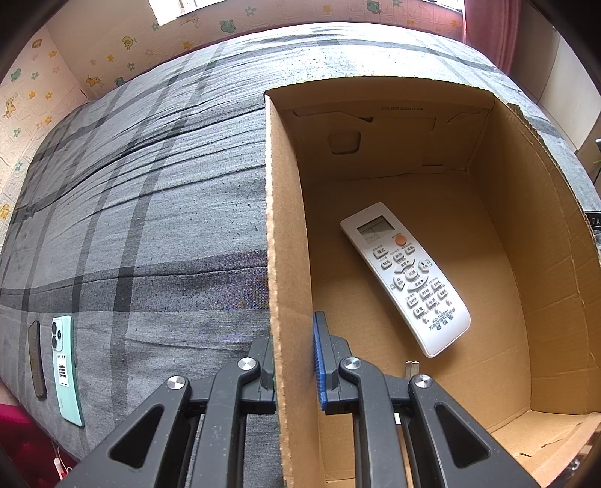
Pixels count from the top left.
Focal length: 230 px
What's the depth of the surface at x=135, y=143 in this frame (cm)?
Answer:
32.4 centimetres, roughly.
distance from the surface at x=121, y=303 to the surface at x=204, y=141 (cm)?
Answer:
I'd say 24.4 centimetres.
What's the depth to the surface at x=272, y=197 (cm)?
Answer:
9.4 centimetres or so.
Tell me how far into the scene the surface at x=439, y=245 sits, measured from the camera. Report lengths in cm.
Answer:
18.1 centimetres from the camera.
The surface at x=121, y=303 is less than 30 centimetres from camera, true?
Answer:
yes
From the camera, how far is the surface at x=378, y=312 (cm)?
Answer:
17.0 centimetres.
